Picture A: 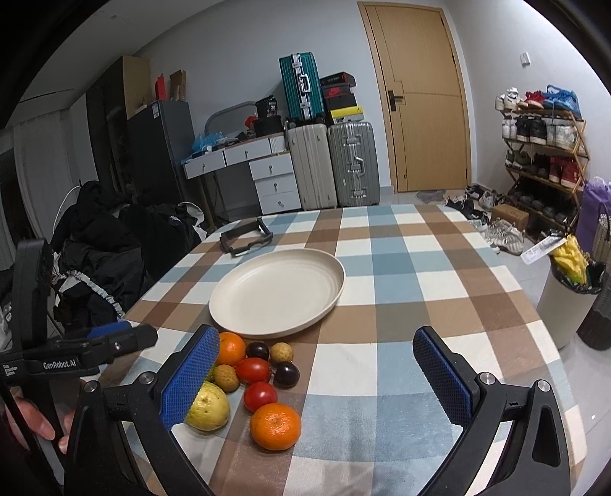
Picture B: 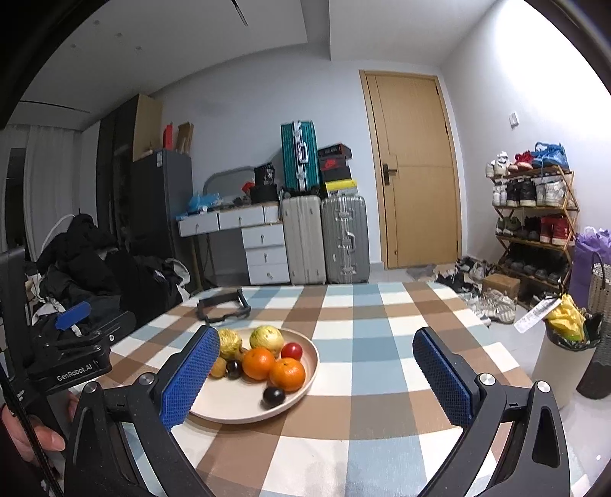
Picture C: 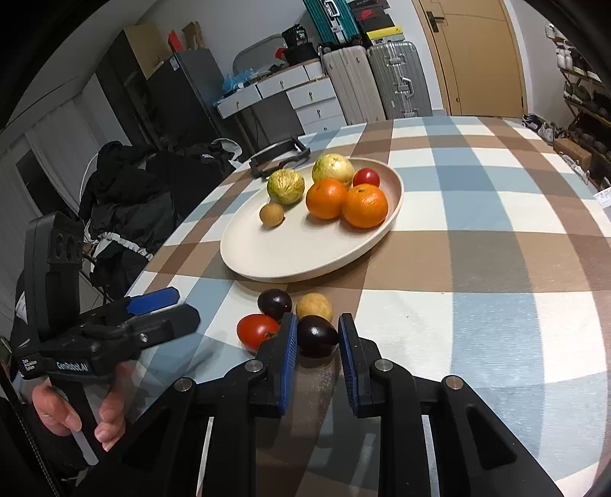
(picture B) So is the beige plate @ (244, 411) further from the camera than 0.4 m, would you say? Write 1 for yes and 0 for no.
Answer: 0
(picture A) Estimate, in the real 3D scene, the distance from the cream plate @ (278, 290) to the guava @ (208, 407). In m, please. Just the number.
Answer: 0.2
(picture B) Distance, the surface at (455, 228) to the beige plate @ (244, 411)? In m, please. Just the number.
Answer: 2.6
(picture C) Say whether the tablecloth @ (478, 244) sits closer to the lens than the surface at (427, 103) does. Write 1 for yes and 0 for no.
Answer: 1
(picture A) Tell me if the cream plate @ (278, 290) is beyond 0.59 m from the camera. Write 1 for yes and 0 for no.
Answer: 0
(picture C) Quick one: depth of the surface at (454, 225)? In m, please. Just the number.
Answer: 0.2
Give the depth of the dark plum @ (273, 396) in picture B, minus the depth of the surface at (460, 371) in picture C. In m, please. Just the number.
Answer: 0.1
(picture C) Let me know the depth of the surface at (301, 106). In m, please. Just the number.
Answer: 1.5
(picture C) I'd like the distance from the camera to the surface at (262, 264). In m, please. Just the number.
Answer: 0.2
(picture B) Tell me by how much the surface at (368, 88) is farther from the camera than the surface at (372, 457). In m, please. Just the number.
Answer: 1.8
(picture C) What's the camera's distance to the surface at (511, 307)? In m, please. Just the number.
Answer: 0.1
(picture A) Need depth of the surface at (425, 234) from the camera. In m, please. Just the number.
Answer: 0.4
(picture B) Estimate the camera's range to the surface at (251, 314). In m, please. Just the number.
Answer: 0.5
